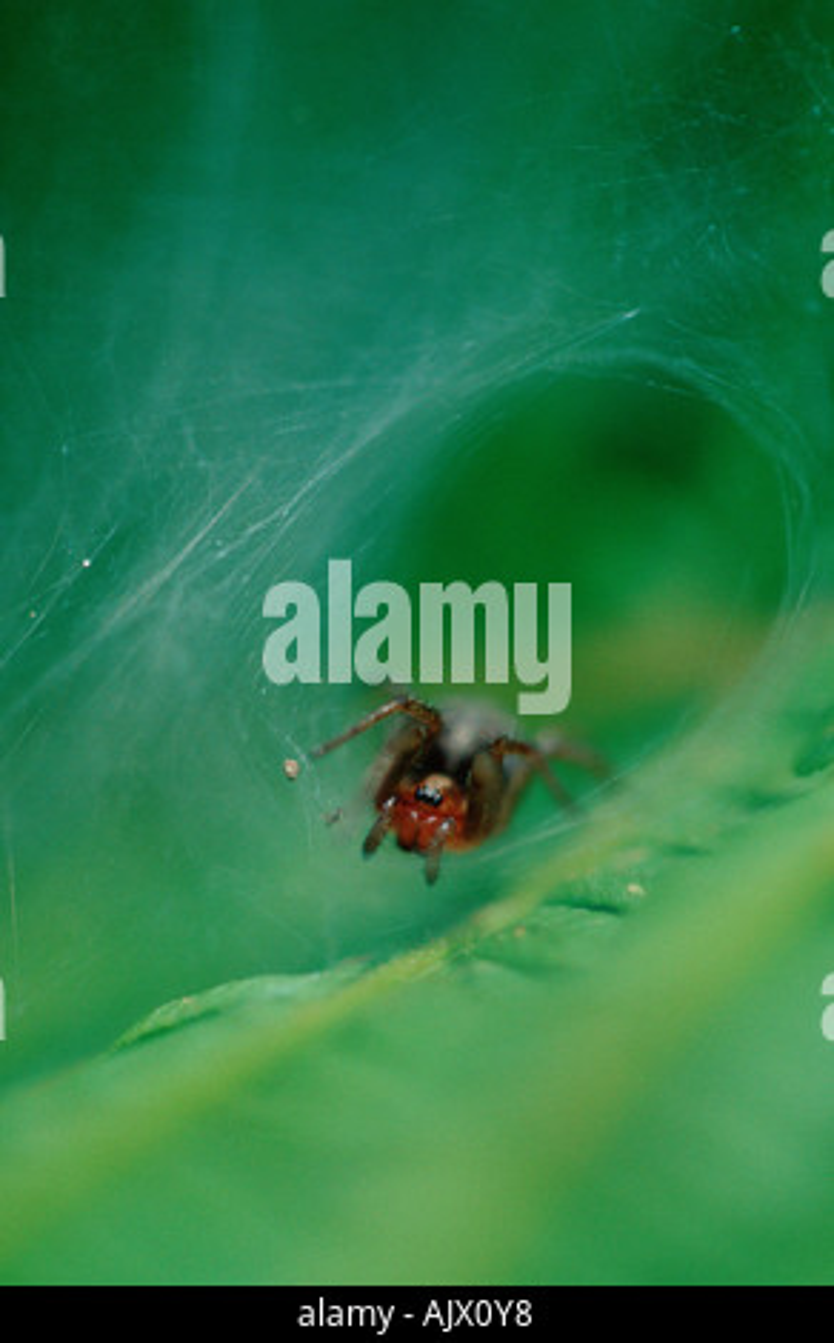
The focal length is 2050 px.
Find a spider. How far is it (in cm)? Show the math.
Pixel: (455, 775)
Edge pixels: (315, 758), (604, 761)
Apparent span = sqrt((604 - 315)^2 + (761 - 758)^2) = 289 px
Actual span ≈ 1.4 cm
Distance = focal length * actual span / apparent span = 2050 * 1.4 / 289 = 9.9 cm
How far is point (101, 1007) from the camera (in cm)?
8.6
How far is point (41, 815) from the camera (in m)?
0.092
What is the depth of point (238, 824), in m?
0.094
